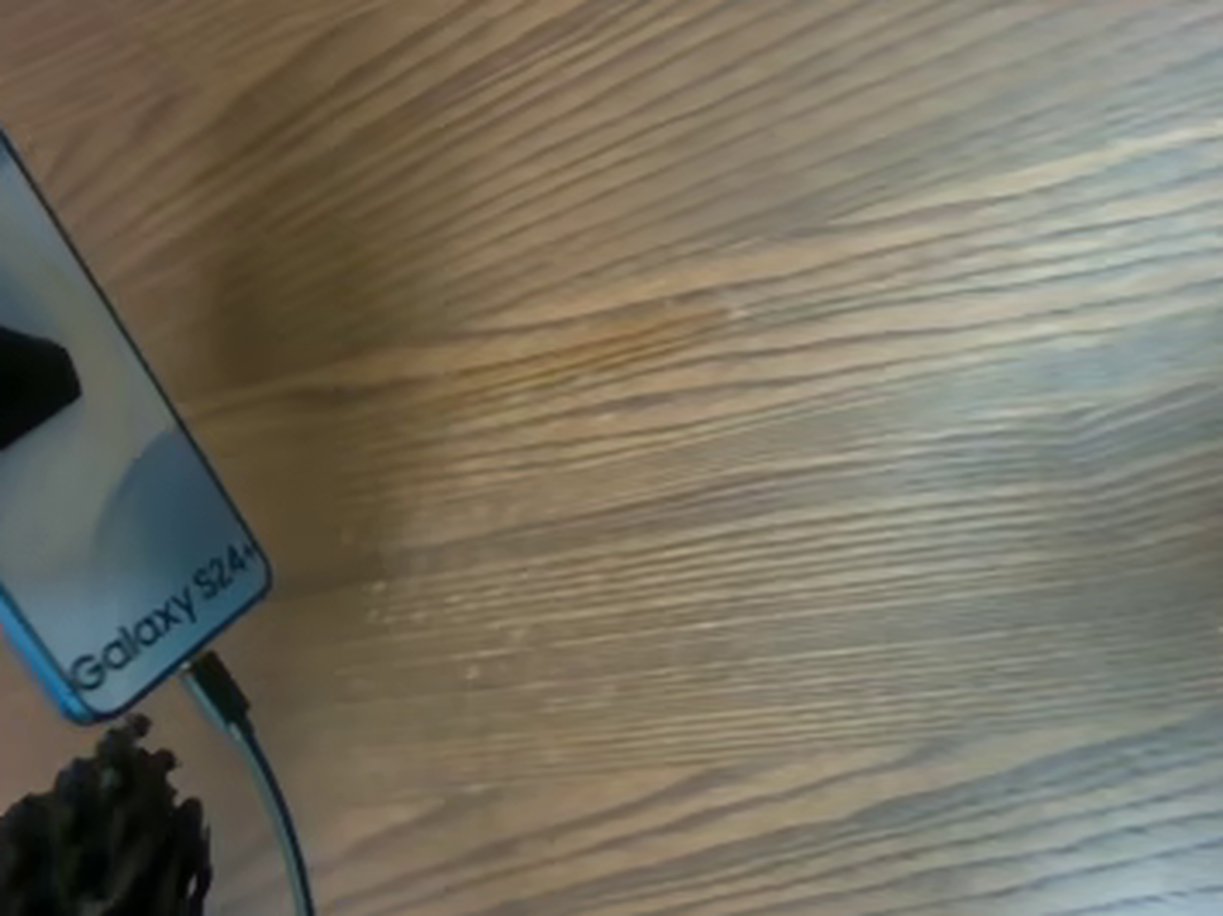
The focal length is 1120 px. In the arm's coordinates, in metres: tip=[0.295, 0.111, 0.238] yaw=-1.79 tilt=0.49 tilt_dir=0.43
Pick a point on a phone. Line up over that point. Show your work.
Phone: pixel (98, 538)
Going straight down, the gripper lands at: (1025, 492)
Error right in the picture ≈ -0.230 m
Error up in the picture ≈ -0.009 m
Picture right, in the arm's axes = (cos(yaw), sin(yaw)) = (cos(-1.79), sin(-1.79)) = (-0.217, -0.976)
Picture up, in the arm's axes = (-sin(yaw), cos(yaw)) = (0.976, -0.217)
Move = error right × picture right + error up × picture up = -0.230 × (-0.217, -0.976) + (-0.009) × (0.976, -0.217) = (0.041, 0.226) m
Goal = tip + move = (0.295, 0.111) + (0.041, 0.226) = (0.336, 0.337) m
Length of the move = √(0.041² + 0.226²) = 0.230 m
Lined up before the move (within 0.02 m)? 0.230 ≥ 0.02, so no
